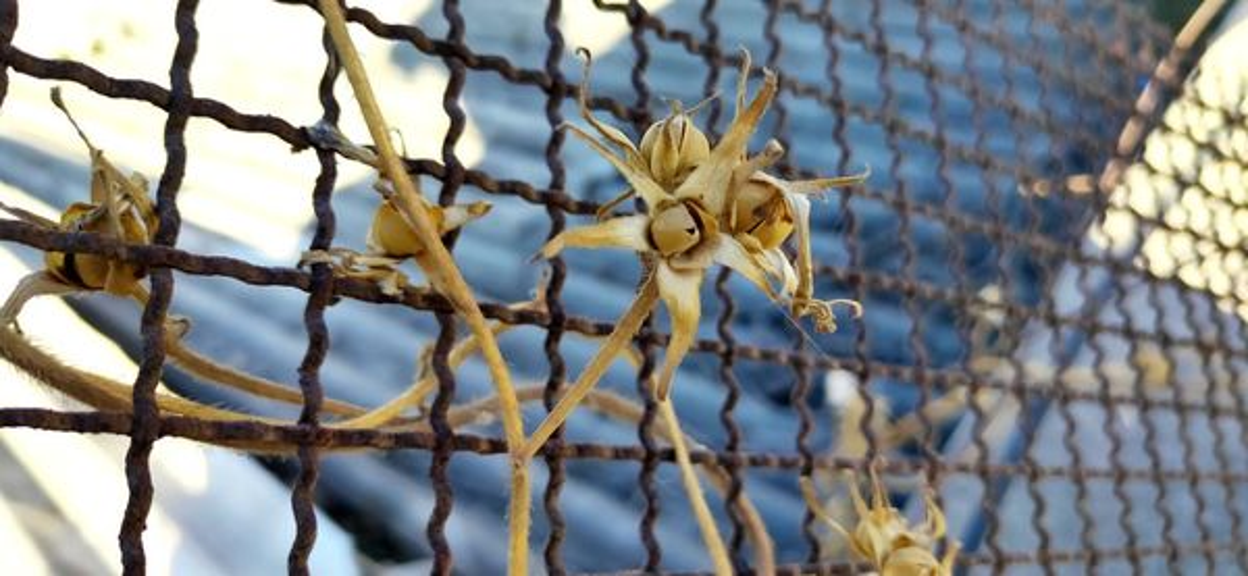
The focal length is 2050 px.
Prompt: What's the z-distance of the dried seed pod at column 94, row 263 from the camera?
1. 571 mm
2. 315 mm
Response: 2.

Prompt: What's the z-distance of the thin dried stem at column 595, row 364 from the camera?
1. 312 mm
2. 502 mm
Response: 1.

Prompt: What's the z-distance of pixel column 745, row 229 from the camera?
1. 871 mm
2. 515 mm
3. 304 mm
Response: 3.

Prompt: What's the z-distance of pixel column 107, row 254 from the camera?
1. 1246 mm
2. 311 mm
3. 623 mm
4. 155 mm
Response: 2.

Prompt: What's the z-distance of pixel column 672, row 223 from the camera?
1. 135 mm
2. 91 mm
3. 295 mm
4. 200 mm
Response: 3.

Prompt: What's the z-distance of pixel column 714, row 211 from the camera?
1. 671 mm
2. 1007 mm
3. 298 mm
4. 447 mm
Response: 3.

